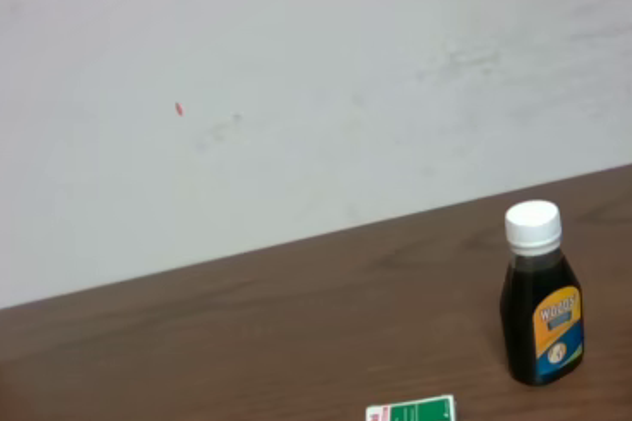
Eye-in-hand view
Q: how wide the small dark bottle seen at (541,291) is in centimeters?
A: 4.6cm
